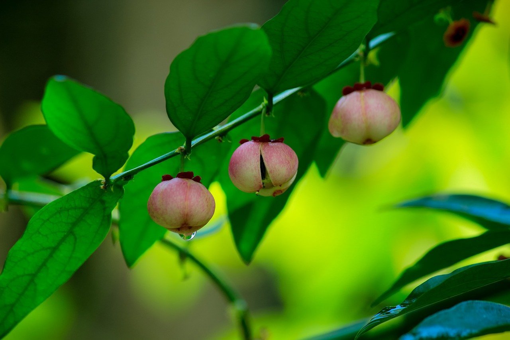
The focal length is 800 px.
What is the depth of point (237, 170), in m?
0.13
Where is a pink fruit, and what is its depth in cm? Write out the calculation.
Location: (364, 114)
Edge pixels: (328, 125), (398, 105)
Size in pixels = √((398 − 328)² + (125 − 105)²) = 73 px
Real size ≈ 1.2 cm
Distance = focal length × real size / size in pixels = 800 × 1.2 / 73 = 13.2 cm
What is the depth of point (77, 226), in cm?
13.1
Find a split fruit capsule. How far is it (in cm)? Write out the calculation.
Location: (263, 166)
Edge pixels: (228, 166), (297, 165)
Size in pixels = √((297 − 228)² + (166 − 165)²) = 69 px
Real size ≈ 1.1 cm
Distance = focal length × real size / size in pixels = 800 × 1.1 / 69 = 12.8 cm
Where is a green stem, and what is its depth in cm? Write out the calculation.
Location: (228, 126)
Edge pixels: (111, 181), (389, 36)
Size in pixels = √((389 − 111)² + (181 − 36)²) = 314 px
Real size ≈ 5.4 cm
Distance = focal length × real size / size in pixels = 800 × 5.4 / 314 = 13.8 cm
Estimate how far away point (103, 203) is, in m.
0.13
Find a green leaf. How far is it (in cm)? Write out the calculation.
Location: (298, 139)
Edge pixels: (238, 250), (310, 91)
Size in pixels = √((310 − 238)² + (250 − 91)²) = 175 px
Real size ≈ 3.4 cm
Distance = focal length × real size / size in pixels = 800 × 3.4 / 175 = 15.5 cm
